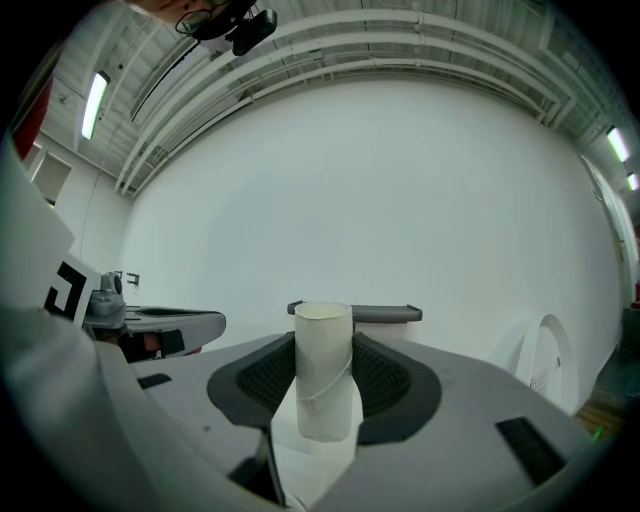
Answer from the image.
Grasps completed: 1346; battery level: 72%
[request] Between the spot at pixel [372, 313] and the cardboard tube at pixel [324, 371], which is at greater depth?
[reply] The spot at pixel [372, 313]
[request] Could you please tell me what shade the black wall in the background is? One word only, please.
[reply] White
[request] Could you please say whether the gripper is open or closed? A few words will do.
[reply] Partly open, around a tube
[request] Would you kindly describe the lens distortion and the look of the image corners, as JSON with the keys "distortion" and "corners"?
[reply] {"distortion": "strong fisheye", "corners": "dark"}
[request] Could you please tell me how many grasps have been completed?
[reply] 1346 grasps
